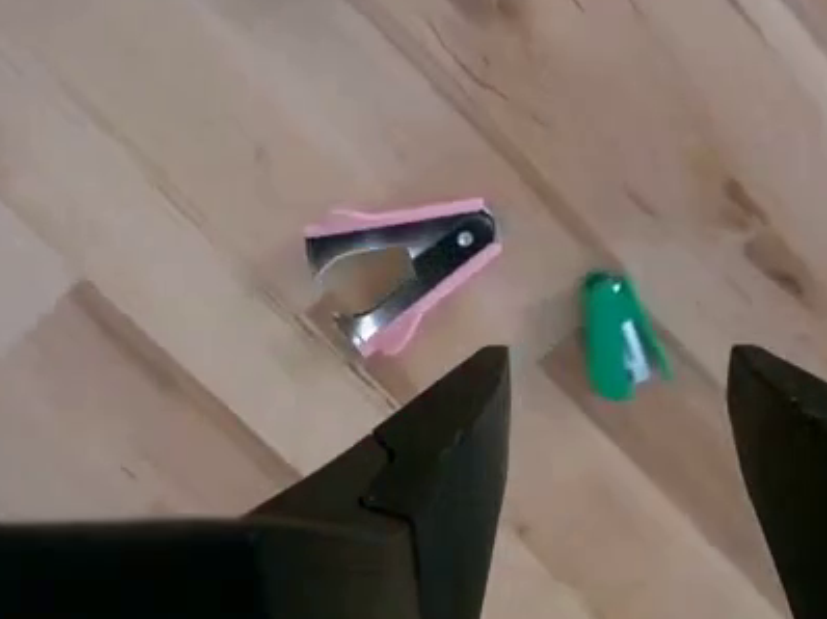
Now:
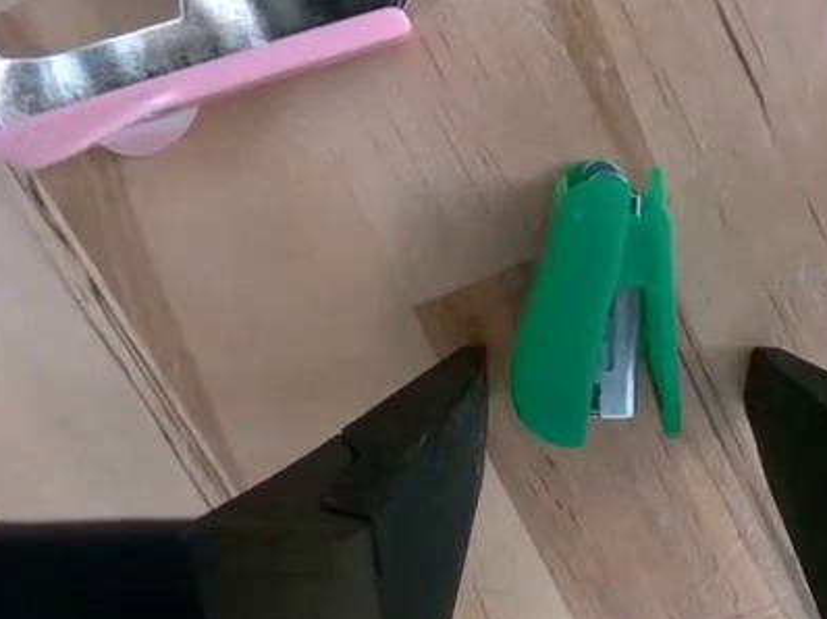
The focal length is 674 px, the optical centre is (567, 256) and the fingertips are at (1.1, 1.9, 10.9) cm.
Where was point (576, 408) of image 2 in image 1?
[624, 382]
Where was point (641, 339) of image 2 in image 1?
[641, 341]
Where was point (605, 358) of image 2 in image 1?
[628, 355]
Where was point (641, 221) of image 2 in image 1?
[621, 290]
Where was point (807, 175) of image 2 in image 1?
[690, 244]
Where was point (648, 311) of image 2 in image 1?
[639, 328]
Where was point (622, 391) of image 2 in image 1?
[641, 367]
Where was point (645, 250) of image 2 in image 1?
[629, 303]
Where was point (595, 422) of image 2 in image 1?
[634, 385]
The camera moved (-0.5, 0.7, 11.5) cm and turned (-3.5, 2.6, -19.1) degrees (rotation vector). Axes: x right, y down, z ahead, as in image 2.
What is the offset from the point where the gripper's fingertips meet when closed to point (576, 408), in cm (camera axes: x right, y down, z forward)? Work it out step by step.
Same point in image 1: (624, 382)
Lens distortion: small
With the camera's turn undone = (624, 382) rotated by (3.5, -2.6, 19.1) degrees = (556, 347)
Disparity in y = 347 − 408 = -61 px
Pixels from centre = 347 − 256 = 91 px
Depth = (focal length × move down − pixels from centre × move ahead) ÷ disparity = (674 × 0.7 − 91 × 11.5) ÷ (-61) = (471.8 − 1046.5) ÷ (-61) = -574.7 ÷ (-61) = 9.4 cm
Right of the camera = (x − centre x) × depth ÷ focal length = (576 − 567) × 9.4 ÷ 674 = 0.1 cm
Down from the camera = (y − centre y) × depth ÷ focal length = (408 − 256) × 9.4 ÷ 674 = 2.1 cm
From the fingertips = (right, down, depth) − fingertips = (0.1, 2.1, 9.4) − (1.1, 1.9, 10.9) = (-1.0, 0.2, -1.5) cm
Would the fingertips close on that exact spot? yes
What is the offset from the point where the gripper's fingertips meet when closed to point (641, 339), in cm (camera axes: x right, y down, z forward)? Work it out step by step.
Same point in image 1: (641, 341)
Lens distortion: small
With the camera's turn undone = (641, 341) rotated by (3.5, -2.6, 19.1) degrees = (586, 314)
Disparity in x = 586 − 641 = -55 px
Pixels from centre = 586 − 567 = 19 px
Depth = (focal length × move right − pixels from centre × move ahead) ÷ disparity = (674 × (-0.5) − 19 × 11.5) ÷ (-55) = (-337 − 218.5) ÷ (-55) = -555.5 ÷ (-55) = 10.1 cm
Right of the camera = (x − centre x) × depth ÷ focal length = (641 − 567) × 10.1 ÷ 674 = 1.1 cm
Down from the camera = (y − centre y) × depth ÷ focal length = (339 − 256) × 10.1 ÷ 674 = 1.2 cm
From the fingertips = (right, down, depth) − fingertips = (1.1, 1.2, 10.1) − (1.1, 1.9, 10.9) = (0.0, -0.7, -0.8) cm
Would the fingertips close on that exact spot? yes
